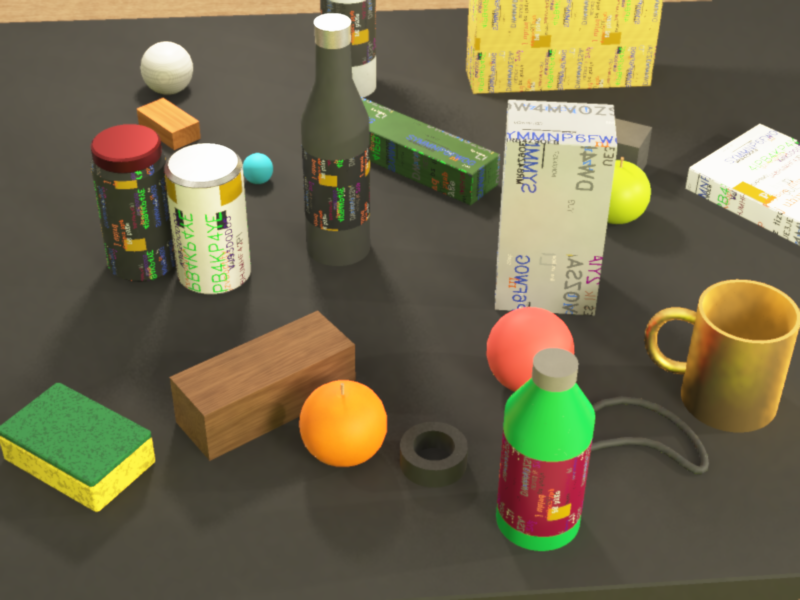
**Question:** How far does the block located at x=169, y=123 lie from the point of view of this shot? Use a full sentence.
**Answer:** In this image, the depth of the block located at x=169, y=123 is roughly 133.1cm.

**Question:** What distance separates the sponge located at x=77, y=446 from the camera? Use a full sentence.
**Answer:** The distance from the camera to the sponge located at x=77, y=446 is 94.8cm.

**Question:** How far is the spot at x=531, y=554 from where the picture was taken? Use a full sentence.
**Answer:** The distance from the camera to the spot at x=531, y=554 is 91.4cm.

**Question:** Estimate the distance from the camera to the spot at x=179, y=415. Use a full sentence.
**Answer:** The spot at x=179, y=415 has a depth from the camera of 100.2cm.

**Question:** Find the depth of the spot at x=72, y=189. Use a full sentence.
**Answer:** The scene depth at the spot at x=72, y=189 is 127.1cm.

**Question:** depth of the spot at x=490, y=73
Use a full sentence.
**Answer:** The scene depth at the spot at x=490, y=73 is 141.2cm.

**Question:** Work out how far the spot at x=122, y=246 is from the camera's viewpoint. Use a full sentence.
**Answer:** Relative to the camera, the spot at x=122, y=246 sits at a depth of 112.5cm.

